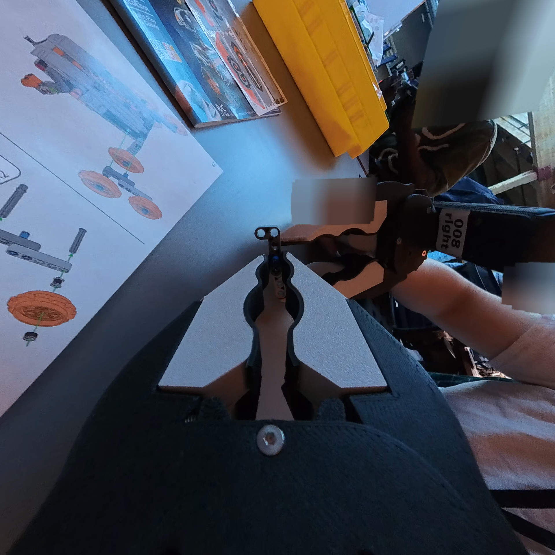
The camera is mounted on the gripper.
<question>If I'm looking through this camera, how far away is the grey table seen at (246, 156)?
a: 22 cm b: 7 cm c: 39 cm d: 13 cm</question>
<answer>a</answer>
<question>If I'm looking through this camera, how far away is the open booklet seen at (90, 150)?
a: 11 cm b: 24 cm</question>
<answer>a</answer>
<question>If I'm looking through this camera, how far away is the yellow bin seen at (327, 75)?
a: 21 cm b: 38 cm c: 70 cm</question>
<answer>b</answer>
